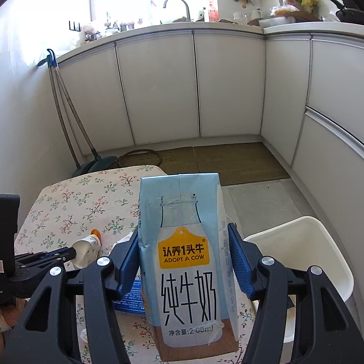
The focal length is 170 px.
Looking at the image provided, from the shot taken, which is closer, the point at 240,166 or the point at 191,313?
the point at 191,313

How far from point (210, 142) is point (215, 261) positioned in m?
1.039

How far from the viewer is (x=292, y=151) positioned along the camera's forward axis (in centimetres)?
69.0

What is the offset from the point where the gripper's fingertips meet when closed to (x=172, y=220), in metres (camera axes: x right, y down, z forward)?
(-0.010, -0.018, -0.034)

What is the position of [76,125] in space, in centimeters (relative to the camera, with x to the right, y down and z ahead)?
(-65.6, -35.3, 89.1)

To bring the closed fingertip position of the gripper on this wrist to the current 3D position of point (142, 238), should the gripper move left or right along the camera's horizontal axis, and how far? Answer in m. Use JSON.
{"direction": "left", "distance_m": 0.026}

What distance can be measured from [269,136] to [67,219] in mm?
1033

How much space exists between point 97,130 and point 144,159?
0.360m

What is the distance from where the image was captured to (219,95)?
2.807 feet

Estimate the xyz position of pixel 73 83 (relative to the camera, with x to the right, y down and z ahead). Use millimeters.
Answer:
(-619, -563, 718)

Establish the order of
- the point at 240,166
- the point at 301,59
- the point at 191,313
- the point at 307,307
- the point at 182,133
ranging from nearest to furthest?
1. the point at 307,307
2. the point at 191,313
3. the point at 301,59
4. the point at 240,166
5. the point at 182,133

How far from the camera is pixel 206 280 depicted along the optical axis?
0.080m

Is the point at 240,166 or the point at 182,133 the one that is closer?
the point at 240,166

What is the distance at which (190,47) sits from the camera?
675mm

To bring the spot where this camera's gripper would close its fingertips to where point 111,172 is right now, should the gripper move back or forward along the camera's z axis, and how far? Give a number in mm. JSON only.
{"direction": "forward", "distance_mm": 365}

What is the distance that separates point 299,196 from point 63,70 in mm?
1428

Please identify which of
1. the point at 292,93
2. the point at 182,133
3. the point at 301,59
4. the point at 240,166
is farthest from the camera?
the point at 182,133

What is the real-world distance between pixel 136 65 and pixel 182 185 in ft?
2.933

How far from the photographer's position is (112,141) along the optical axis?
3.253 ft

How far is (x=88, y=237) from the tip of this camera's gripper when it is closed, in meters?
0.203

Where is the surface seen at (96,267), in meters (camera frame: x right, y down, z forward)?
(-0.041, 0.040, 0.067)

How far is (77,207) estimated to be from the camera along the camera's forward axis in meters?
0.396

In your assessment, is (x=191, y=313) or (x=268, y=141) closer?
(x=191, y=313)

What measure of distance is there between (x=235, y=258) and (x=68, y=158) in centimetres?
105.8

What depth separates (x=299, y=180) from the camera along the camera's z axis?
70.2 cm

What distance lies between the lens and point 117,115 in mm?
890

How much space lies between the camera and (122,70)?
727 millimetres
